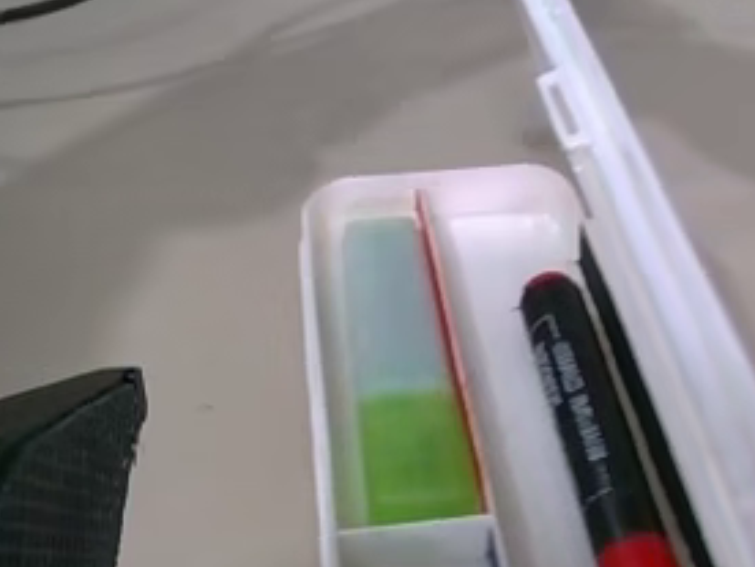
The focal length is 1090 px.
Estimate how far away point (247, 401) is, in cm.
30.4
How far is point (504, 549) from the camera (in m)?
0.26
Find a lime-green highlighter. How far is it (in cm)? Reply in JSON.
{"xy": [419, 467], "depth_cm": 26.0}
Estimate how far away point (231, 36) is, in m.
0.46
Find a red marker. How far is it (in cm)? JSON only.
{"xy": [638, 565], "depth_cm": 23.1}
